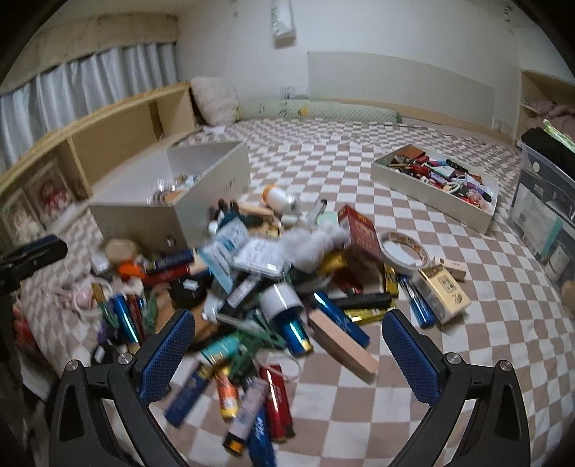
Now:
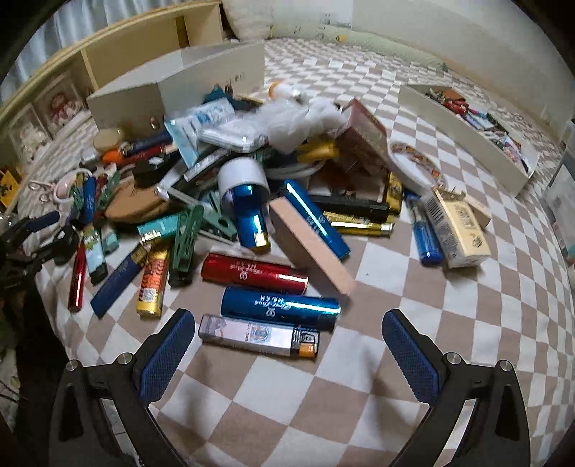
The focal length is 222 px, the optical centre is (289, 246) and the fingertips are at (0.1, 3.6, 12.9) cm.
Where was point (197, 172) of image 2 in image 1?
[241, 299]
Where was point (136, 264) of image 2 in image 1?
[204, 379]
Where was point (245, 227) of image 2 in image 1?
[293, 338]
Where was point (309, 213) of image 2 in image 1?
[337, 317]
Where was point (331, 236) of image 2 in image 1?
[354, 330]
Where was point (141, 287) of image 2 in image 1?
[220, 397]
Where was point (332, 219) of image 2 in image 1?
[351, 315]
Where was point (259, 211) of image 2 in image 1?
[297, 322]
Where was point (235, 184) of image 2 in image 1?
[280, 308]
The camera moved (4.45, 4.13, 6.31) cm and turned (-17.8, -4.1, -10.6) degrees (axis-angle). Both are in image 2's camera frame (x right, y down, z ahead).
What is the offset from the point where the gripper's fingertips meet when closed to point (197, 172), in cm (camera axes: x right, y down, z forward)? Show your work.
In image 1: (241, 299)
Lens distortion: too large to triangulate
Depth ≈ 18.2 cm
Right of the camera ≈ -8.4 cm
Down from the camera ≈ -6.7 cm
Offset = (right, down, depth) − fingertips = (-8.4, -6.7, 18.2) − (0.1, 3.6, 12.9) = (-8.5, -10.3, 5.3) cm
Would closing now pinch that exact spot? no
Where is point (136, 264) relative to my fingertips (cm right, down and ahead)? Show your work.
In image 1: (204, 379)
Lens distortion: too large to triangulate
Depth ≈ 16.2 cm
Right of the camera ≈ -13.5 cm
Down from the camera ≈ 1.6 cm
Offset = (right, down, depth) − fingertips = (-13.5, 1.6, 16.2) − (0.1, 3.6, 12.9) = (-13.6, -2.0, 3.3) cm
Would closing now pinch that exact spot? no
